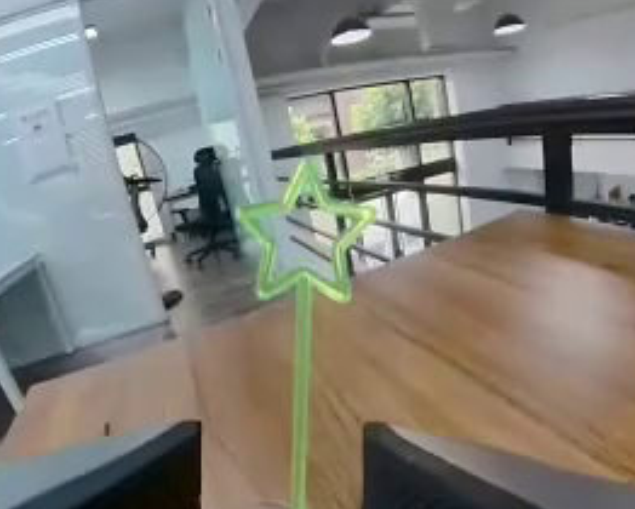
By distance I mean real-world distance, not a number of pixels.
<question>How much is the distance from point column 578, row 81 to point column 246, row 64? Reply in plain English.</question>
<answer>5.97 metres</answer>
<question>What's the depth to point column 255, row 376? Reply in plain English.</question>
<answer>Maybe 0.41 metres.</answer>
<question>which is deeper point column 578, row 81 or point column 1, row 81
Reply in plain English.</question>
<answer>Point column 578, row 81 is further away.</answer>
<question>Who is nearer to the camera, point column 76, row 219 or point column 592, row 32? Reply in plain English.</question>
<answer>That's point column 76, row 219.</answer>
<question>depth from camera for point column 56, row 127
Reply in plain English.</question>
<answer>The depth is 1.95 metres.</answer>
